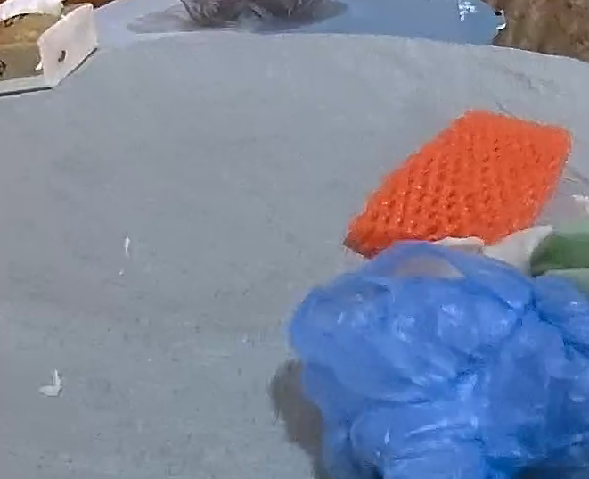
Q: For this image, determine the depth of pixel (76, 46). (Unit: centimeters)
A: Looks like 48.3 centimeters.
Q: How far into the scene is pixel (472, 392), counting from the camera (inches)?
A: Roughly 4.2 inches from the viewpoint.
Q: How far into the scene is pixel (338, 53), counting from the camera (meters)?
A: Estimated at 0.413 meters.
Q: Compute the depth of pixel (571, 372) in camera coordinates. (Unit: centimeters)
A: Its depth is about 10.1 centimeters.
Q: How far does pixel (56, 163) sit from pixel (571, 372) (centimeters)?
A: Just about 31.0 centimeters.
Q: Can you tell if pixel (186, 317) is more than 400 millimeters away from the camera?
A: No.
